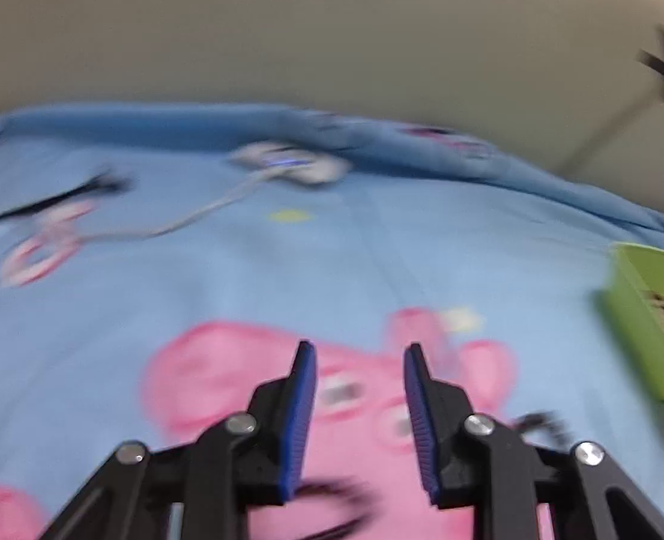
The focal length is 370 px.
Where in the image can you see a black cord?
(52, 199)

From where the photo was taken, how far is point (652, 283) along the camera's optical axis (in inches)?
12.07

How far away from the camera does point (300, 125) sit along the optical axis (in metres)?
0.349

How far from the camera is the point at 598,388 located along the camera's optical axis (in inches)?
8.41

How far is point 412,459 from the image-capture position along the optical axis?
0.560 feet

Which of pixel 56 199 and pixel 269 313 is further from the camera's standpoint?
pixel 56 199

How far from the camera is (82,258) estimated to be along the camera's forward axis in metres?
0.226

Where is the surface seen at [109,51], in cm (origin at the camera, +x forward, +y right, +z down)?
(28.6, -23.9, -22.7)

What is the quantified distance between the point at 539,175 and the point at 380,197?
0.203 meters

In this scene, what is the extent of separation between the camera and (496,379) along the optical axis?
0.696ft

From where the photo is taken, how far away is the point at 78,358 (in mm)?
175

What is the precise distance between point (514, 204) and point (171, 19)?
40.9 cm

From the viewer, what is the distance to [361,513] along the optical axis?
147mm

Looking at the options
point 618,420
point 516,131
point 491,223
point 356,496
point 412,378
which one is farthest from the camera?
point 516,131

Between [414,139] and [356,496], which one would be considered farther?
[414,139]

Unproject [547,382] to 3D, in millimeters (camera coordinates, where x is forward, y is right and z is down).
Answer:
(214, 146, 78)

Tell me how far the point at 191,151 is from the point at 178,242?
134 millimetres

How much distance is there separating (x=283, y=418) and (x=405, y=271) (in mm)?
207
